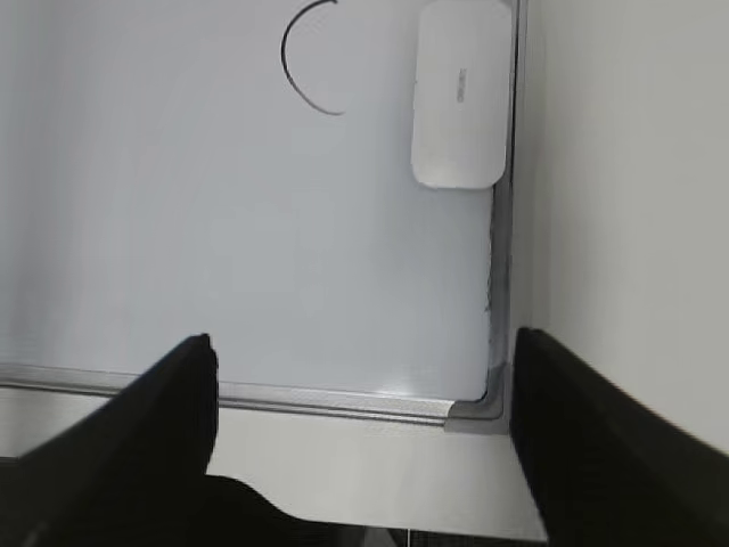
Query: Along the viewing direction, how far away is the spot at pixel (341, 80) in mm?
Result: About 413mm
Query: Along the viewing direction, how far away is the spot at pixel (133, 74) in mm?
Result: About 437mm
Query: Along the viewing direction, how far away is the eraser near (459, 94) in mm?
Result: About 398mm
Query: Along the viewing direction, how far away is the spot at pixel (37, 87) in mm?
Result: About 448mm
